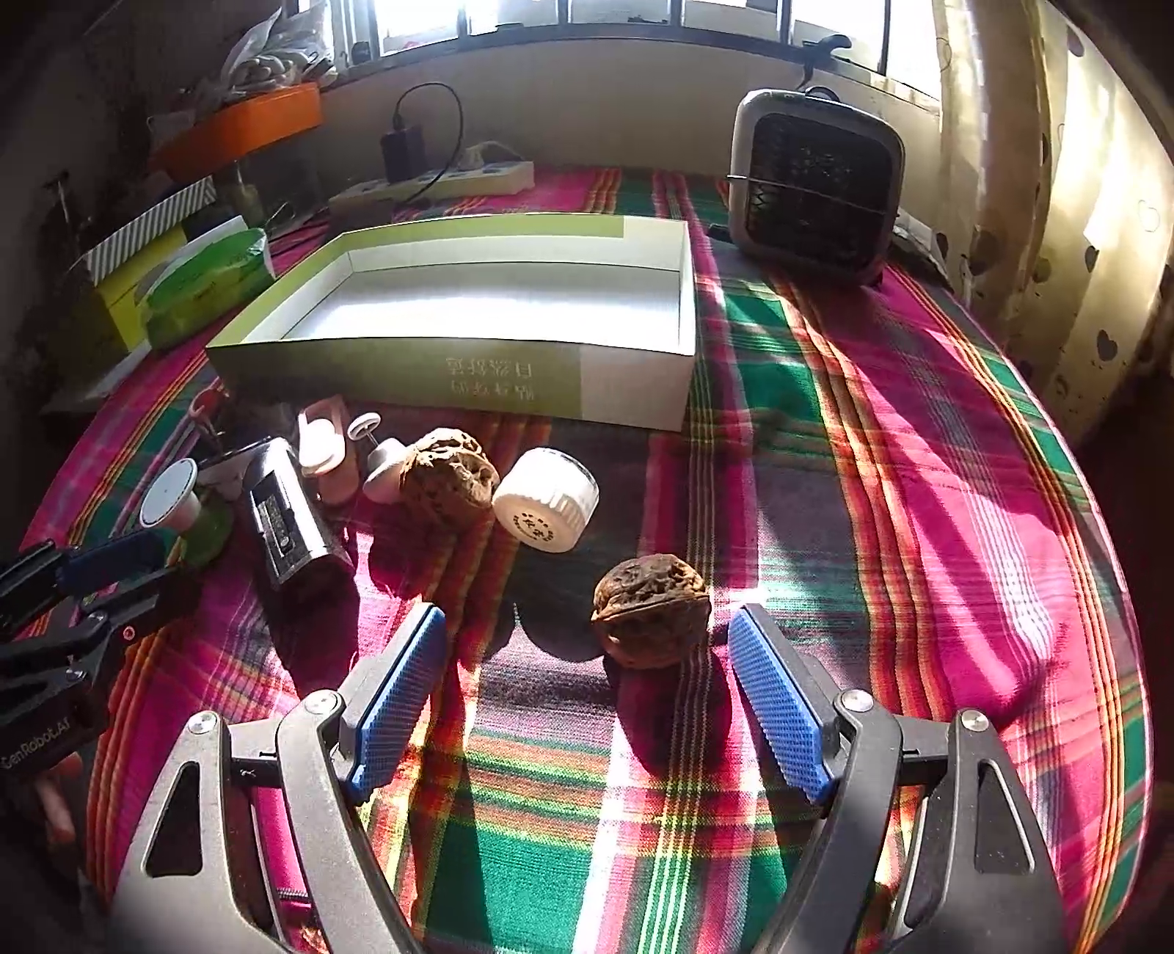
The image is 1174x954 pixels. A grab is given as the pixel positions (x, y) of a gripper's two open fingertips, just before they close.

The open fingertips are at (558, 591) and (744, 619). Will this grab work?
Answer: Yes

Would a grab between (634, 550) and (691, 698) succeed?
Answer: Yes

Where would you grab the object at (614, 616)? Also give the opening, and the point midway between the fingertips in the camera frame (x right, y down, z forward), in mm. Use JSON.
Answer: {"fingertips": [[557, 595], [739, 649]], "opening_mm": 52, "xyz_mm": [17, 35, 117]}

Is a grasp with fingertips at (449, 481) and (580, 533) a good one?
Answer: No

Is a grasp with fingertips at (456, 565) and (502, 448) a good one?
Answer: Yes

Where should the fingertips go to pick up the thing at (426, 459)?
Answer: [[485, 565], [522, 449]]

